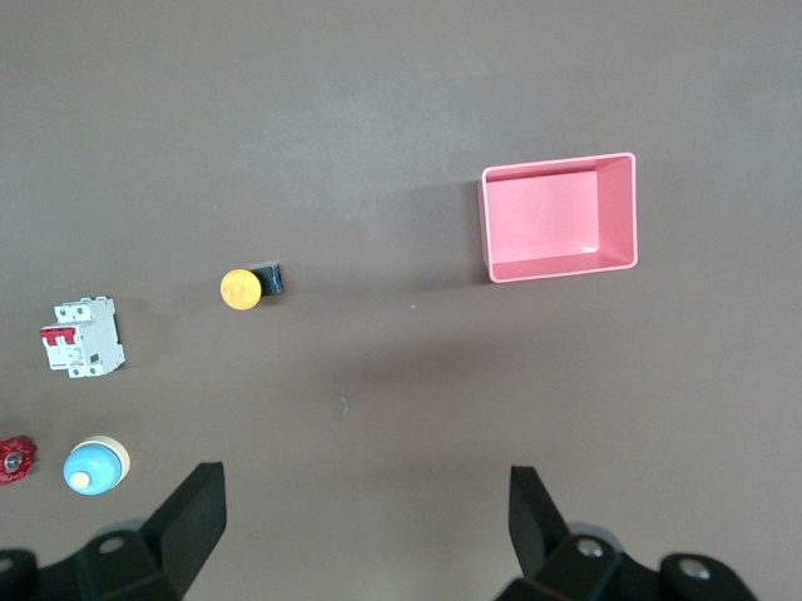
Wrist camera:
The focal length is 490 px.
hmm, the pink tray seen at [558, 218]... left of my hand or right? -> Right
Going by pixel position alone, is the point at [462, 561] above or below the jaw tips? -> Below
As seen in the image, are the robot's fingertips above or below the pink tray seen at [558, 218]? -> Below
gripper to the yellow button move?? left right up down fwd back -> 138 millimetres left; 40 millimetres up; 294 millimetres forward
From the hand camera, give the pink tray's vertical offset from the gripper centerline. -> 108 millimetres up
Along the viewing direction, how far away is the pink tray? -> 524 millimetres
